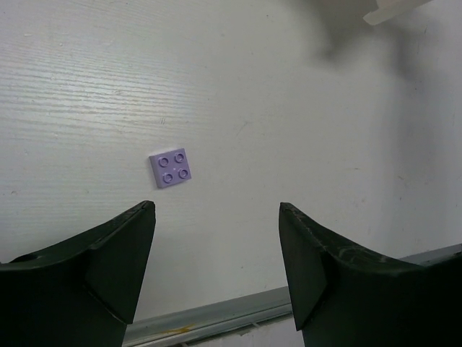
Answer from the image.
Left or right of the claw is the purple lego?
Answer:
left
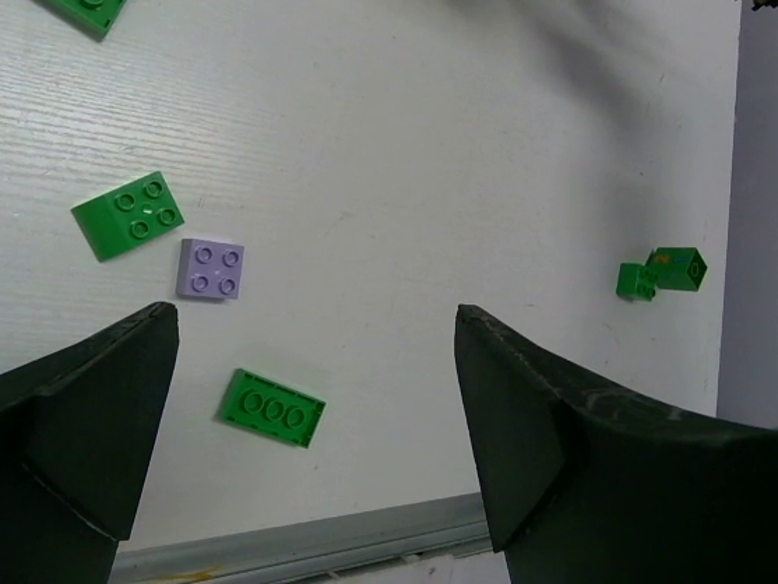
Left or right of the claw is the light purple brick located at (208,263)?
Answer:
left
